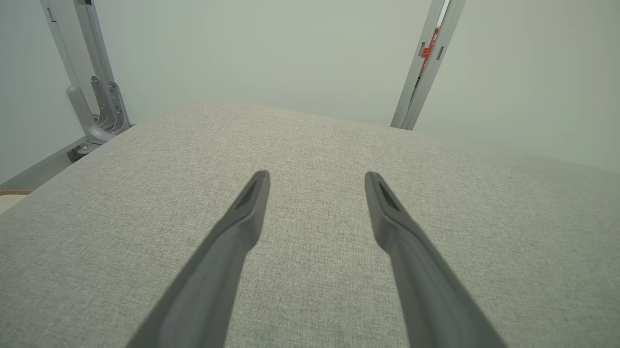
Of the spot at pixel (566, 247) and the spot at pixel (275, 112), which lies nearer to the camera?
The spot at pixel (566, 247).

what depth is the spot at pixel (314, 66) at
About 27.6 inches.

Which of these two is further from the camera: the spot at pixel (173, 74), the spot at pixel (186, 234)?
The spot at pixel (173, 74).

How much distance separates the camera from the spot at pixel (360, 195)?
About 10.6 inches.

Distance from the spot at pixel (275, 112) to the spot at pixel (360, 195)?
About 10.1 inches.

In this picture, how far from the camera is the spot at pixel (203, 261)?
About 2.5 inches.

